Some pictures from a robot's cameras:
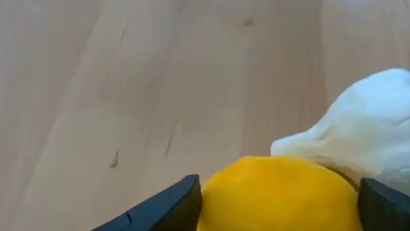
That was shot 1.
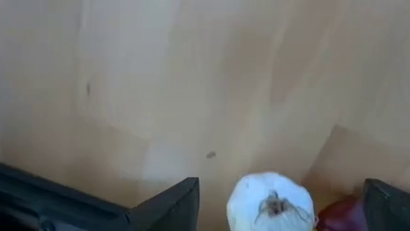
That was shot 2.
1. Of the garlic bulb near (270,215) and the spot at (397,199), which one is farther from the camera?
the garlic bulb near (270,215)
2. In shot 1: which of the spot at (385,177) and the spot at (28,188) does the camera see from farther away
the spot at (28,188)
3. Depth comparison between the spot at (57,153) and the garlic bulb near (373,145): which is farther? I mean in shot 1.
the spot at (57,153)
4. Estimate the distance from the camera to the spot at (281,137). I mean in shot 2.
17 cm
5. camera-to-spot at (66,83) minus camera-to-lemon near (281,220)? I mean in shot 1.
7 cm
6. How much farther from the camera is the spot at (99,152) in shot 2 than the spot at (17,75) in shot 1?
4 cm
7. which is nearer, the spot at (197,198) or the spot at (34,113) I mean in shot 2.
the spot at (197,198)
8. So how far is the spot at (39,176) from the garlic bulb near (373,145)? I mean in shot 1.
14 cm
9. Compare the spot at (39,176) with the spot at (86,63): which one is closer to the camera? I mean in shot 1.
the spot at (39,176)
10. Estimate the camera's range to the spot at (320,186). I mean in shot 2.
17 cm
